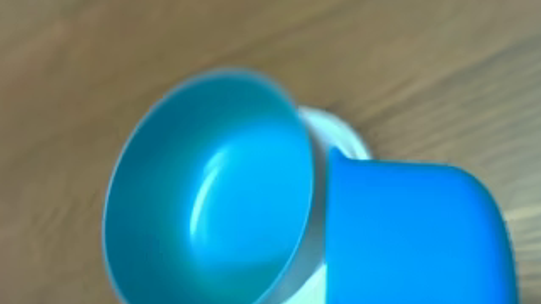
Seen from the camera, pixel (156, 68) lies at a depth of 58.5 centimetres.
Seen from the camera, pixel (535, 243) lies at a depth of 32.0 centimetres.
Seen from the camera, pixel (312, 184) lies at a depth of 30.8 centimetres.
